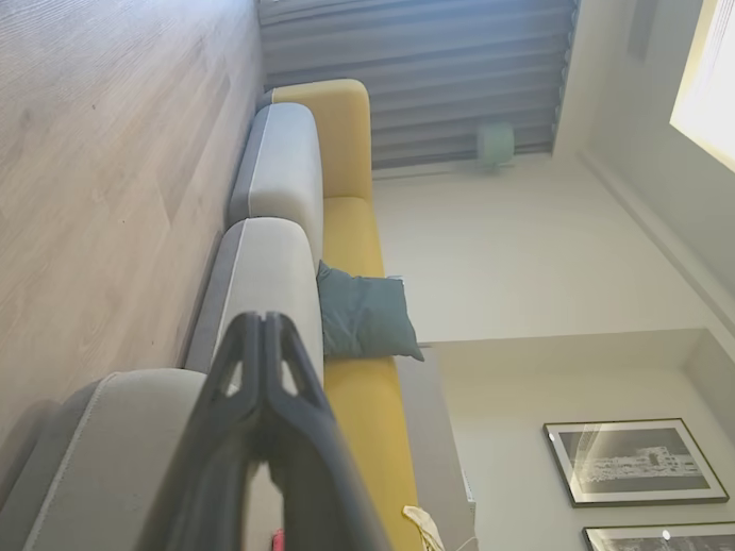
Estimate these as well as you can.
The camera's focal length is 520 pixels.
Input: Does the spot at pixel (346, 307) appear closer to the camera than the spot at pixel (395, 106) in this picture? Format: JSON
Output: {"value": true}
Input: How far is the spot at pixel (468, 193) from me, looking through this camera in centimetres? Format: JSON
Output: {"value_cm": 374}
Input: Estimate the distance between the camera and the spot at pixel (388, 340). Give it in centimetres. Format: JSON
Output: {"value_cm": 211}
Input: More than 97 cm between the camera and the spot at pixel (374, 334)? Format: JSON
Output: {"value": true}
Input: Give the depth of the spot at pixel (510, 550) relative to the camera. Give it in centimetres. Format: JSON
Output: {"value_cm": 220}
